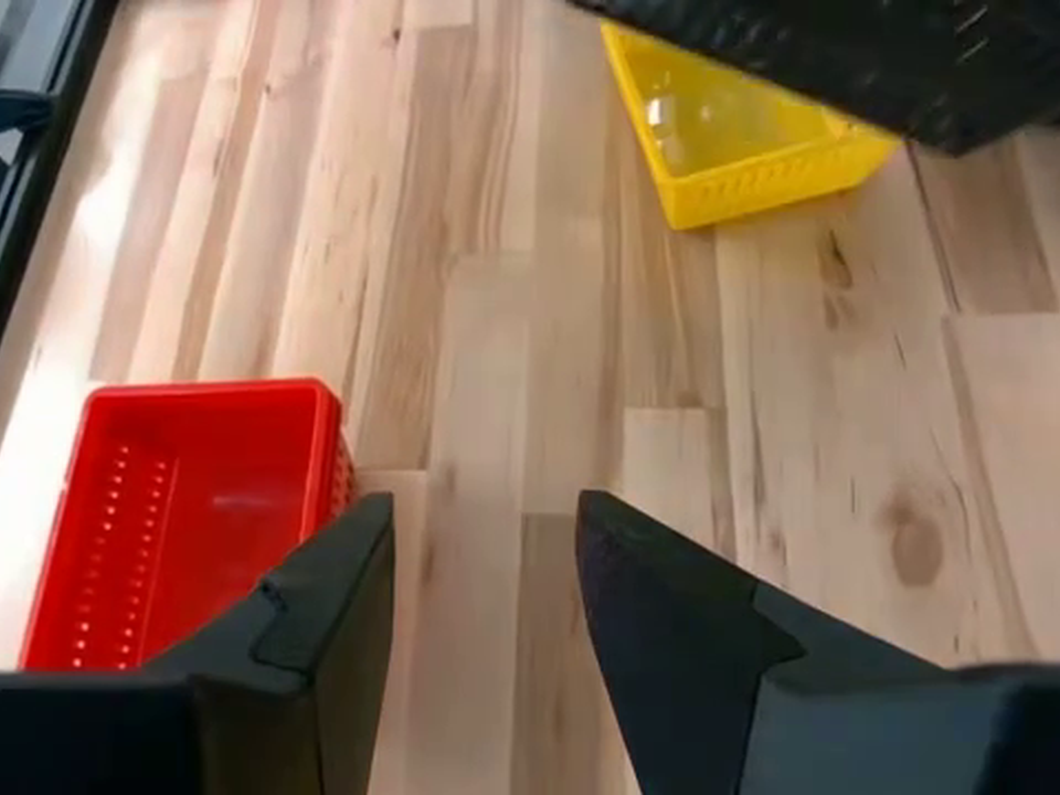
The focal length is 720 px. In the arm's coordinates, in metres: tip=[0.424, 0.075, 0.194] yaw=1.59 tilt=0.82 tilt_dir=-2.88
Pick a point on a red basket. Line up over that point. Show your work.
Red basket: pixel (210, 478)
Going straight down, the gripper lands at: (584, 661)
Error right in the image ≈ -0.169 m
Error up in the image ≈ 0.087 m
Image right, in the arm's axes = (cos(yaw), sin(yaw)) = (cos(1.59), sin(1.59)) = (-0.019, 1.000)
Image up, in the arm's axes = (-sin(yaw), cos(yaw)) = (-1.000, -0.019)
Move = error right · image right + error up · image up = -0.169 · (-0.019, 1.000) + 0.087 · (-1.000, -0.019) = (-0.084, -0.171) m
New position = tip + move = (0.424, 0.075) + (-0.084, -0.171) = (0.340, -0.096) m
Distance to move = √((-0.084)² + (-0.171)²) = 0.191 m
Lined up already (within 0.02 m)? 0.191 ≥ 0.02, so no
